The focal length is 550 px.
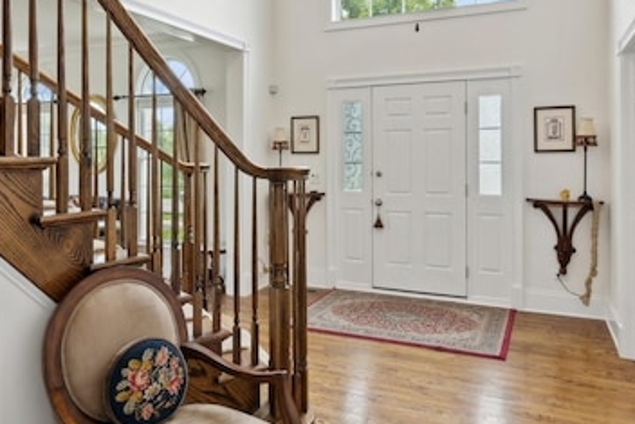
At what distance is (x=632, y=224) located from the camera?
3597 mm

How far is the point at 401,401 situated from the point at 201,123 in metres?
1.86

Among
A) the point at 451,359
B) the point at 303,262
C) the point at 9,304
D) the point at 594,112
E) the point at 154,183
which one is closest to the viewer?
the point at 9,304

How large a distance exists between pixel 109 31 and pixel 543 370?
3.10 metres

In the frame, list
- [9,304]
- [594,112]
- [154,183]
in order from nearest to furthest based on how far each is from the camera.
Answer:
[9,304], [154,183], [594,112]

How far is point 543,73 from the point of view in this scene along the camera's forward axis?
15.0 ft

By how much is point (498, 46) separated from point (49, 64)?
433 cm

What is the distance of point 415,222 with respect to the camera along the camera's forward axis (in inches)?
203

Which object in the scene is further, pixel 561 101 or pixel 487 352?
pixel 561 101

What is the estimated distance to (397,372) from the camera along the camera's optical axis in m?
3.48

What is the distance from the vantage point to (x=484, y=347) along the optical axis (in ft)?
12.8

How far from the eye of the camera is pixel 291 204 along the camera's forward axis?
99.4 inches

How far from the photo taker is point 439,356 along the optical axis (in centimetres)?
376

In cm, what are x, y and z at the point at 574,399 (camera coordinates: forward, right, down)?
(313, 138, 99)

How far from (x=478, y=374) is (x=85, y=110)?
2.70m

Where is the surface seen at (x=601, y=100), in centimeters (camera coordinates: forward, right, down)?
(441, 230, -91)

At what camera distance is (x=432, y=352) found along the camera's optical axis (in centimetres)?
382

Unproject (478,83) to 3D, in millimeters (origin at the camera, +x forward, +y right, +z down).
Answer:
(4788, 1427, -1139)

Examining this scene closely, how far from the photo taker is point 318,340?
13.4ft

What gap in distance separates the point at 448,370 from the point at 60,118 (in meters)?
2.70

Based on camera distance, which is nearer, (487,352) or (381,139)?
(487,352)

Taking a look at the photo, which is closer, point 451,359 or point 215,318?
point 215,318

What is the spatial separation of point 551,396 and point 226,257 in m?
3.35
